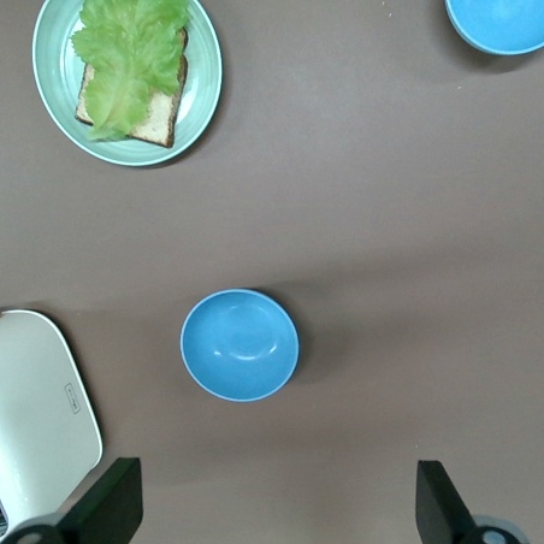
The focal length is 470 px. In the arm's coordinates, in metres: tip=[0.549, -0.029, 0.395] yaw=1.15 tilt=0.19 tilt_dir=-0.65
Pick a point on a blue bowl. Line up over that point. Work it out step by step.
Blue bowl: at (238, 336)
Where the gripper would land: (317, 252)
Gap right in the picture ≈ -0.097 m
Gap up in the picture ≈ -0.100 m
Picture right, in the arm's axes = (cos(yaw), sin(yaw)) = (cos(1.15), sin(1.15)) = (0.408, 0.913)
Picture up, in the arm's axes = (-sin(yaw), cos(yaw)) = (-0.913, 0.408)
Move = gap right * picture right + gap up * picture up = -0.097 * (0.408, 0.913) + (-0.100) * (-0.913, 0.408) = (0.052, -0.129) m
Target = tip + move = (0.549, -0.029) + (0.052, -0.129) = (0.601, -0.158) m
Length of the move = sqrt(0.052^2 + (-0.129)^2) = 0.139 m
Lined up before the move (within 0.02 m)? 0.139 >= 0.02, so no
